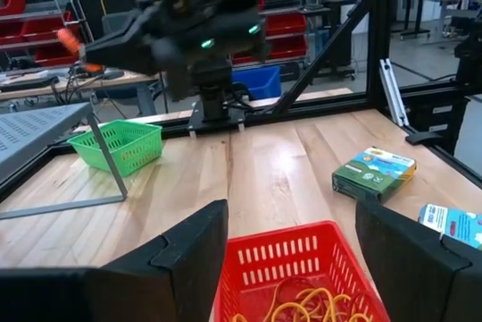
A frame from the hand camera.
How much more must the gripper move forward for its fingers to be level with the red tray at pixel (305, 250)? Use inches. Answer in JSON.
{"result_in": 5.3}
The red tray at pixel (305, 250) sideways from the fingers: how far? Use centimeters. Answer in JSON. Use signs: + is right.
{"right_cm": 2.6}
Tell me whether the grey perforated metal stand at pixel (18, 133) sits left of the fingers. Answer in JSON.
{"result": true}
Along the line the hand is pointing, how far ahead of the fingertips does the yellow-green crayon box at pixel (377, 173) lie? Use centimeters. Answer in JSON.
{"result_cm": 26.2}
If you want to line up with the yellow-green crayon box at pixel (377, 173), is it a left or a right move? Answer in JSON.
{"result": "right"}
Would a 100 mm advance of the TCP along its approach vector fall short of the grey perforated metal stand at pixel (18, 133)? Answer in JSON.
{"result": true}
